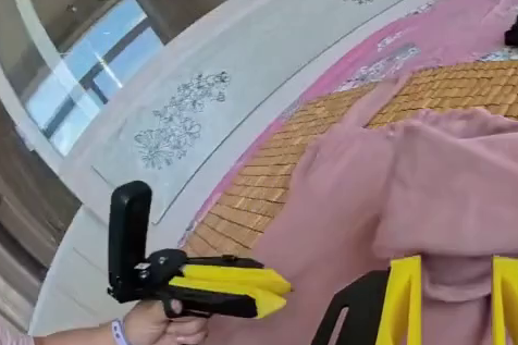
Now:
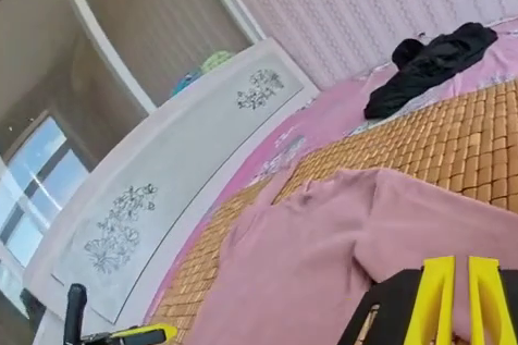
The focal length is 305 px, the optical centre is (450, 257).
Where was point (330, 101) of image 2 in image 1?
[450, 12]
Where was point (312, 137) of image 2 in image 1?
[428, 49]
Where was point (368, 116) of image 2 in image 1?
[511, 43]
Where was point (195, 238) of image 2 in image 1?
[268, 138]
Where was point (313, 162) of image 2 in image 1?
[431, 83]
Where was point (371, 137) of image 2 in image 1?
[516, 71]
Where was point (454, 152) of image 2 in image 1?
out of view
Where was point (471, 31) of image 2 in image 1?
out of view
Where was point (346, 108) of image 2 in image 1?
[473, 24]
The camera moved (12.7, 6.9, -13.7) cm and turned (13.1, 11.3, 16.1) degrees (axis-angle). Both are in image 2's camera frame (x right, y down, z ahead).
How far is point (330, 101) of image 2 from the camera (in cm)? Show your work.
Same point in image 1: (450, 12)
Lens distortion: too large to triangulate
Depth by eye ≈ 123.7 cm
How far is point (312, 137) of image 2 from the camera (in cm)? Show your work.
Same point in image 1: (428, 49)
Lens distortion: too large to triangulate
Depth by eye ≈ 94.9 cm
